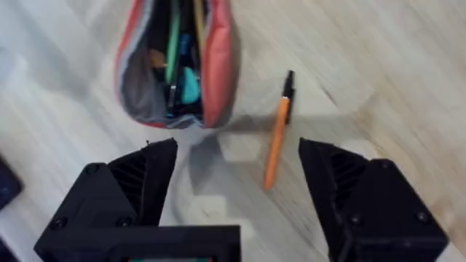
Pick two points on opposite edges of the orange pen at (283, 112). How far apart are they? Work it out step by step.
Physical span ~ 14.4 cm
Opposite edges: (267, 188), (293, 71)
Apparent span = sqrt((293 - 267)**2 + (188 - 71)**2) = 120 px
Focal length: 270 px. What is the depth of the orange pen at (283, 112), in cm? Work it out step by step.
Depth = focal length * physical span / apparent span = 270 * 14.4 / 120 = 32.4 cm
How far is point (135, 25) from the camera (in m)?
0.246
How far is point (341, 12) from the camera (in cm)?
31.7
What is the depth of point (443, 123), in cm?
31.2
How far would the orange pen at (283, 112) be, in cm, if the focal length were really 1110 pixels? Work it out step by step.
Depth = focal length * physical span / apparent span = 1110 * 14.4 / 120 = 133.2 cm
